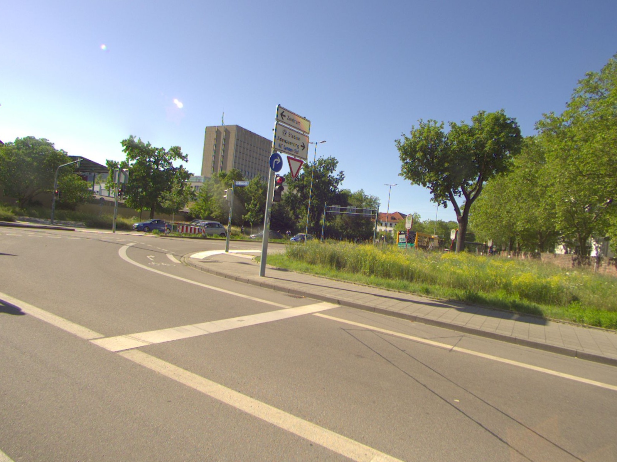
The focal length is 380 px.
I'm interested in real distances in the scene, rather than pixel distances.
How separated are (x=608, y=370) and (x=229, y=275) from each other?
30.7 feet

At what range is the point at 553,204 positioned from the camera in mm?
38002

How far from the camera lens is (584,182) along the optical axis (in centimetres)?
3749

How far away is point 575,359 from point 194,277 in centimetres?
941

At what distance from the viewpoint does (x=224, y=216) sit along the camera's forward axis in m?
68.8

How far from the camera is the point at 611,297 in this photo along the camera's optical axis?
12.3 m

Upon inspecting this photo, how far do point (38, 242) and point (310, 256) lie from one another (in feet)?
34.9

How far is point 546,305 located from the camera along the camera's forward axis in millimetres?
11205

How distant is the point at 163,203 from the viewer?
50453mm

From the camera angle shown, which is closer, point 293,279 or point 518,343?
point 518,343

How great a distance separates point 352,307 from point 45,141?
47.1m

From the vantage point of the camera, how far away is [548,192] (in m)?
34.9

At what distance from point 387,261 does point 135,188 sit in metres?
45.5

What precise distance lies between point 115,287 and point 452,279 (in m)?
10.0

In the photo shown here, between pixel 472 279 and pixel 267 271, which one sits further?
pixel 267 271

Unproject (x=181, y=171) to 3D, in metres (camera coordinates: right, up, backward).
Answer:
(-18.35, 8.29, -54.91)

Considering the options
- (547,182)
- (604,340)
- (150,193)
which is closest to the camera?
(604,340)

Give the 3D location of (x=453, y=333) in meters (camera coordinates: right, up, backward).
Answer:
(3.00, -2.05, -7.84)

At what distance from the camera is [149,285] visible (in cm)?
901

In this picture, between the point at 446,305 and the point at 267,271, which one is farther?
the point at 267,271

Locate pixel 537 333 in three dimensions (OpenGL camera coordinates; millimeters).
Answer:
(4938, -2138, -8179)

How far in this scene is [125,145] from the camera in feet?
168

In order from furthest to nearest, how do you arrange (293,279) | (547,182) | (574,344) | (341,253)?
(547,182) > (341,253) > (293,279) > (574,344)
